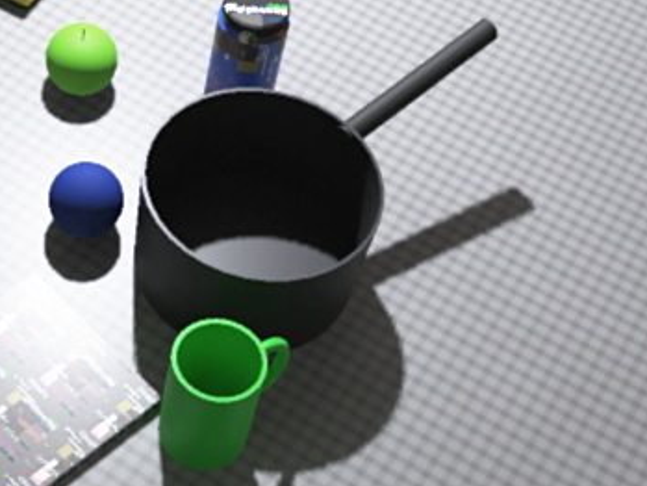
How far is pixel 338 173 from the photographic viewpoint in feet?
4.28

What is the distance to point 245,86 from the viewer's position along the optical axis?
1344 millimetres

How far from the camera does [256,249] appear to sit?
1309mm

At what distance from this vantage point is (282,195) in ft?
4.43

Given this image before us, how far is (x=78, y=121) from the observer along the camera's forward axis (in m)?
1.36

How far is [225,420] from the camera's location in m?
1.11

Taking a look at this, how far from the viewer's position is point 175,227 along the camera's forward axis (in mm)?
1307

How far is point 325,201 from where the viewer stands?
1.34 m
